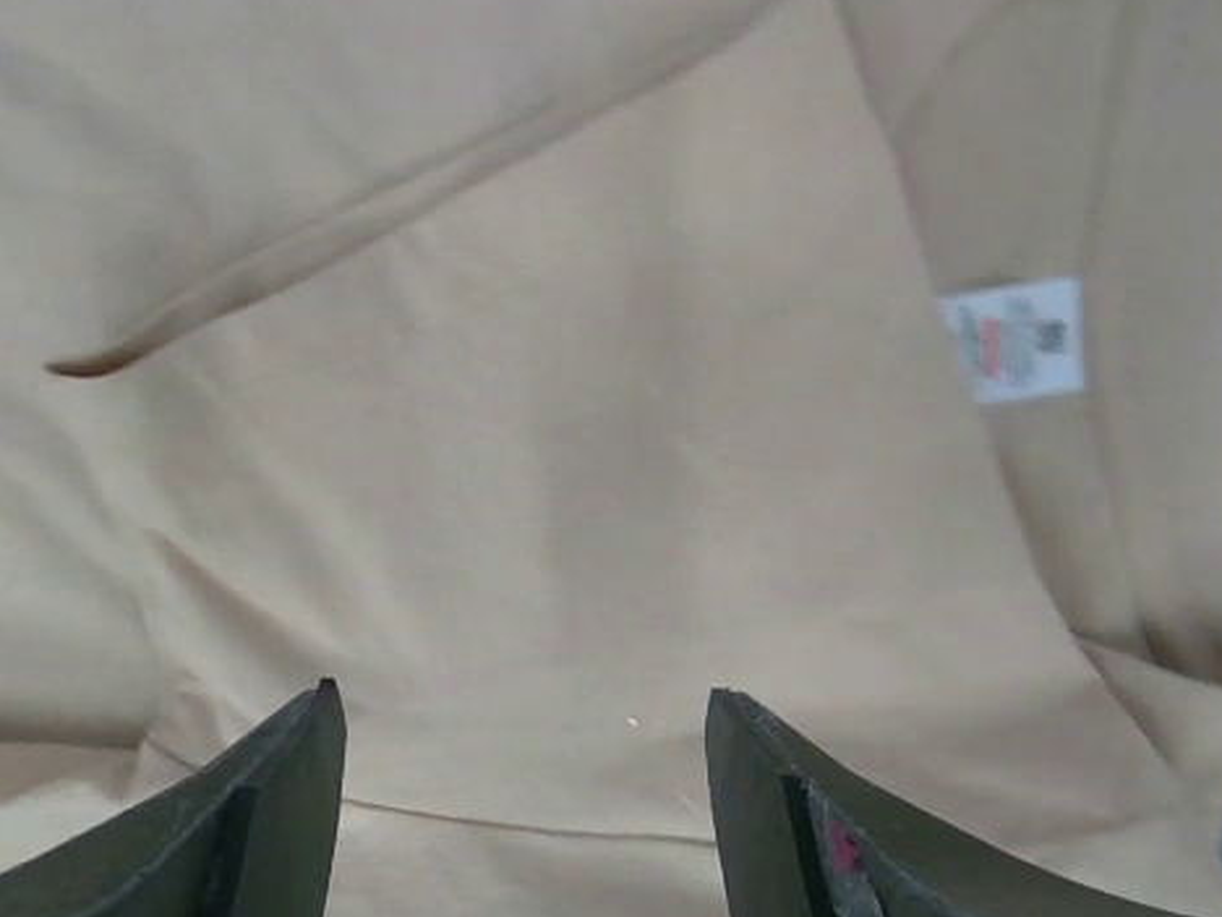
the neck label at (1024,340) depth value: 22 centimetres.
